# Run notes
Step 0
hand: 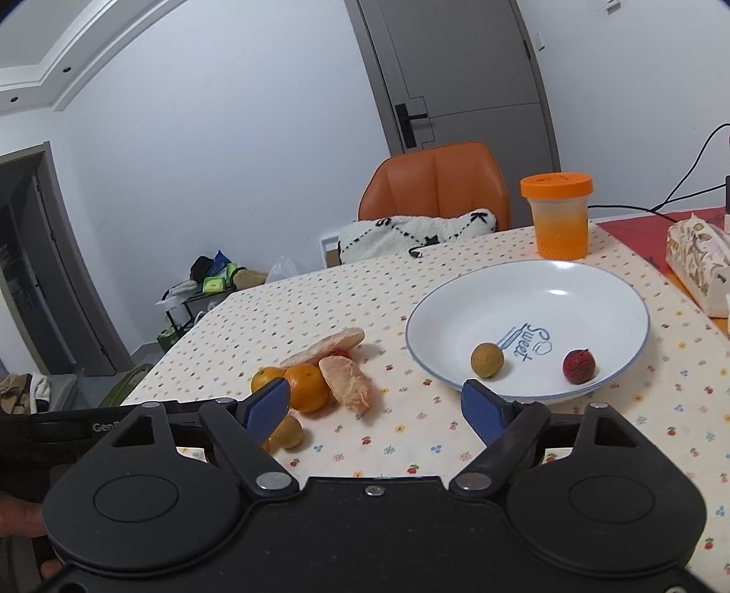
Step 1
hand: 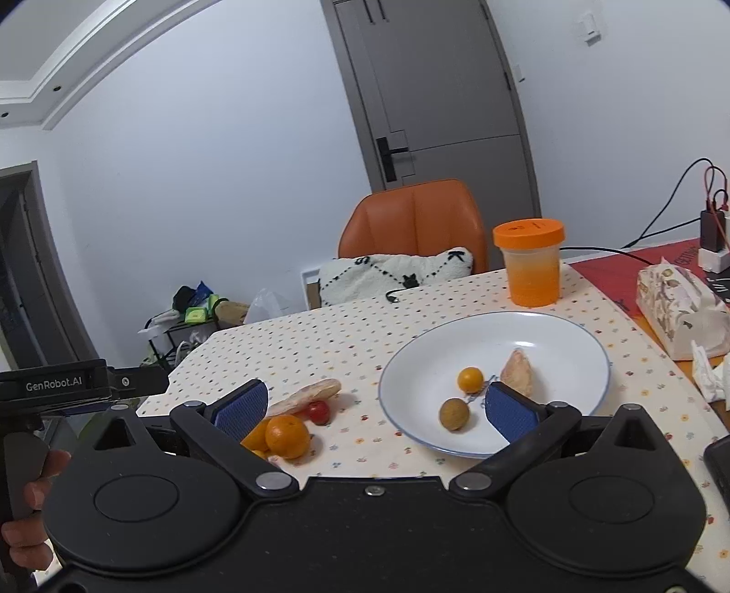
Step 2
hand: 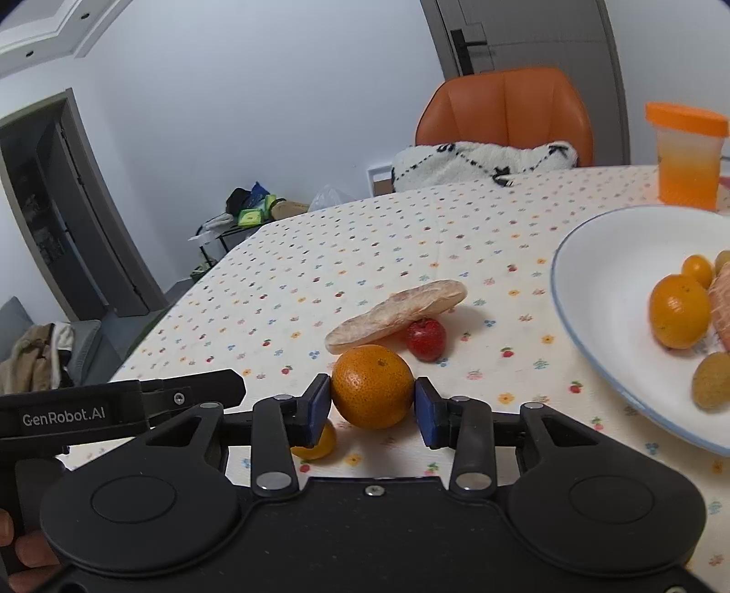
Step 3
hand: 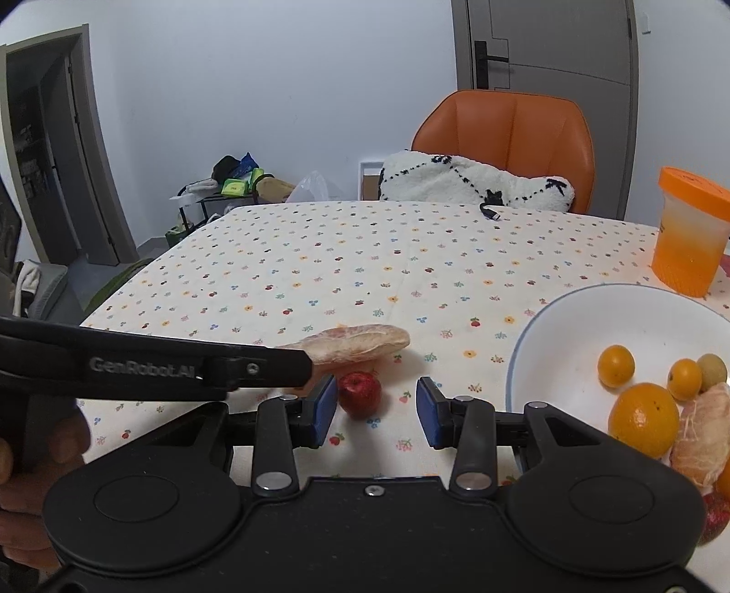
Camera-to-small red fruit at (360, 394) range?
Approximately 0.165 m
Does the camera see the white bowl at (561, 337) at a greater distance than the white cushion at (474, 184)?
No
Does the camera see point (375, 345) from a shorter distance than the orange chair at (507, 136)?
Yes
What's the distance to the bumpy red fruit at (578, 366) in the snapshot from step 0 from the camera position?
Approximately 0.201 m
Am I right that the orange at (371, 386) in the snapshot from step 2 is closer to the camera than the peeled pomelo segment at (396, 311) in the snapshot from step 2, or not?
Yes
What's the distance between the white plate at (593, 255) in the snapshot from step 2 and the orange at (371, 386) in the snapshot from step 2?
Approximately 0.158 m
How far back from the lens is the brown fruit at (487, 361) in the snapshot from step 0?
Approximately 0.236 m
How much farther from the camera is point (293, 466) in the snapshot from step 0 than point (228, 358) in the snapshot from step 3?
0.121 m
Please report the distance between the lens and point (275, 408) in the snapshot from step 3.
Approximately 0.088 m
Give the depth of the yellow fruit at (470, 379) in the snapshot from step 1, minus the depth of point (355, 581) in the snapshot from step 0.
0.257 m
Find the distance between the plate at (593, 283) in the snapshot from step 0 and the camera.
Approximately 0.273 m
